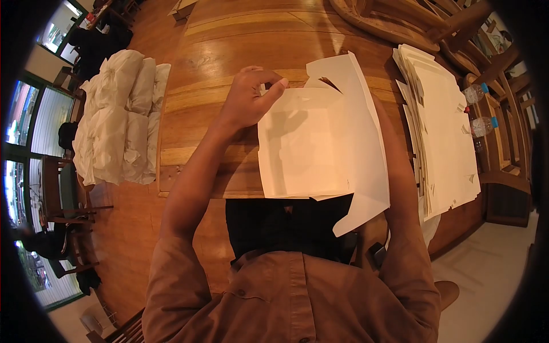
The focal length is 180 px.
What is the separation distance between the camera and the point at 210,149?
271 mm

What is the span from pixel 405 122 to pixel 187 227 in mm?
513

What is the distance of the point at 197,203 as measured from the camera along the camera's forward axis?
0.962 feet

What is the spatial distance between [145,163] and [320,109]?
52.8 cm

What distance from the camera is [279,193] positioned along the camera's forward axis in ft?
1.07

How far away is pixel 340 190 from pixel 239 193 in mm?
193

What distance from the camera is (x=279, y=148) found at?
0.34 metres

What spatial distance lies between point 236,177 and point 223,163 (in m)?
0.04

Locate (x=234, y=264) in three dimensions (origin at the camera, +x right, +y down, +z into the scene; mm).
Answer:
(-127, 294, 483)

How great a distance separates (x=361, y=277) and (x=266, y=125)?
0.33m

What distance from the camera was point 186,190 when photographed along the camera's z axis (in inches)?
10.73

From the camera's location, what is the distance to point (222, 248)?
110.5 centimetres

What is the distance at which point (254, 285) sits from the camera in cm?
25.7

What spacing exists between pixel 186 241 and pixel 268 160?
216 millimetres

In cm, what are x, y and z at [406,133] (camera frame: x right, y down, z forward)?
(30.7, -8.3, 32.1)

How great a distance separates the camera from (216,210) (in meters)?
1.13

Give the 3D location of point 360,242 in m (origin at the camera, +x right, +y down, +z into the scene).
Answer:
(0.339, 0.289, 0.599)

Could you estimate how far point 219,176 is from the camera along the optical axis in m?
0.34
